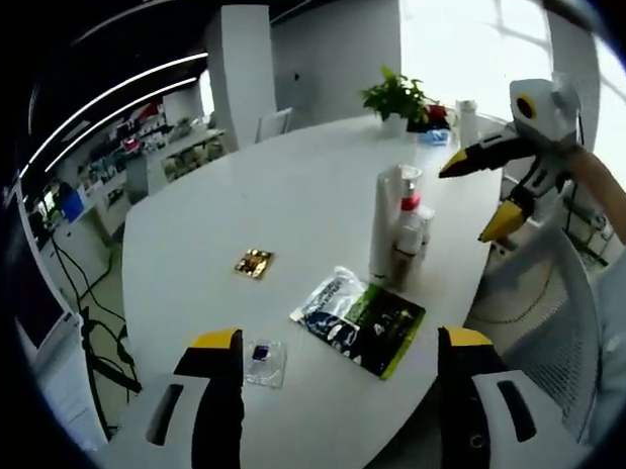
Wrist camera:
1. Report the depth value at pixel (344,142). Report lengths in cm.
92.7
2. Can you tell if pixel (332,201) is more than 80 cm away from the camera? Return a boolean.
False
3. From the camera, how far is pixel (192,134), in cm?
259.7
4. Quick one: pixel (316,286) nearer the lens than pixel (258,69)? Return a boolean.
True
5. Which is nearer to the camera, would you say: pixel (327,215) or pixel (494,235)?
pixel (494,235)
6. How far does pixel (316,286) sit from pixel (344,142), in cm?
80.2
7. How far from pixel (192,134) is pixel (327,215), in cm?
318.0
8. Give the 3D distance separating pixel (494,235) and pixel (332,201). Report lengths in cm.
39.8
